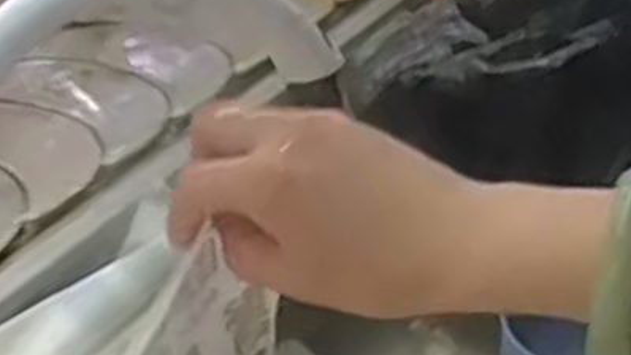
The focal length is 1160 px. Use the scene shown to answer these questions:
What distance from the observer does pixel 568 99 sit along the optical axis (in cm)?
66.4

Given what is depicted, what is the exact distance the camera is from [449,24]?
2.692 ft

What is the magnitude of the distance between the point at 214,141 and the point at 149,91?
41.9 centimetres

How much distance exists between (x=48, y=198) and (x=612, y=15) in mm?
404

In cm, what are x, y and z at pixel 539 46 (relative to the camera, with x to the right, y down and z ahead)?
(13.4, -7.8, 71.1)

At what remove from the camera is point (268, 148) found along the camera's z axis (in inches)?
17.89

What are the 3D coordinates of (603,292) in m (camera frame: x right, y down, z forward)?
(0.095, 0.038, 0.390)

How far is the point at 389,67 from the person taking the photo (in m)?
0.769

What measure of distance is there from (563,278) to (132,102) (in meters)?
0.540

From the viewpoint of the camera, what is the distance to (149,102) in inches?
34.68

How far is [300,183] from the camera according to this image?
1.477 ft

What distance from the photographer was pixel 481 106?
0.662 meters

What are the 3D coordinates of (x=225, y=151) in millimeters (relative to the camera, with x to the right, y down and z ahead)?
(-37, -11, 484)

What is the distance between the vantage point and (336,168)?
0.450 meters

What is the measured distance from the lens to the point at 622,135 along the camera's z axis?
2.265 ft
